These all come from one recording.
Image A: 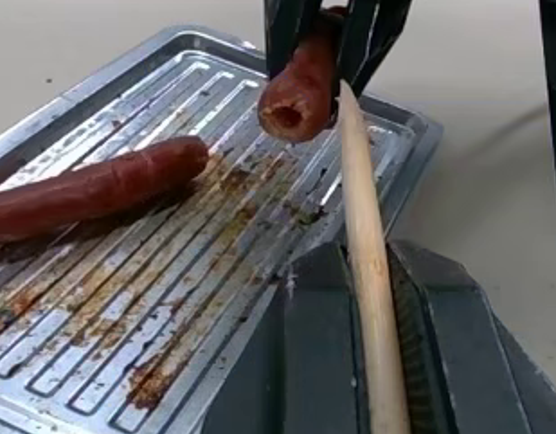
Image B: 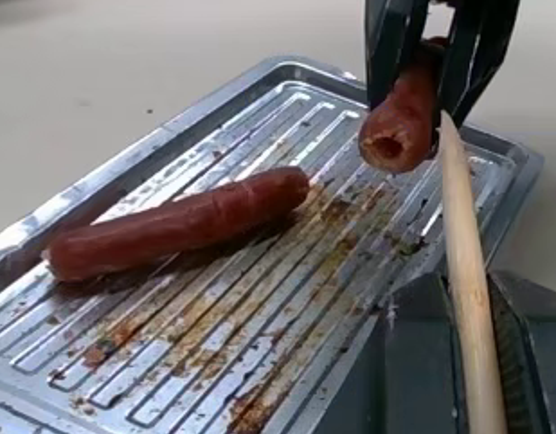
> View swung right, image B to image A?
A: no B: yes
B
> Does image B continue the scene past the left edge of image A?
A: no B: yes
B
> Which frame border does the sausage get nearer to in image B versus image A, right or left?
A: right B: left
A
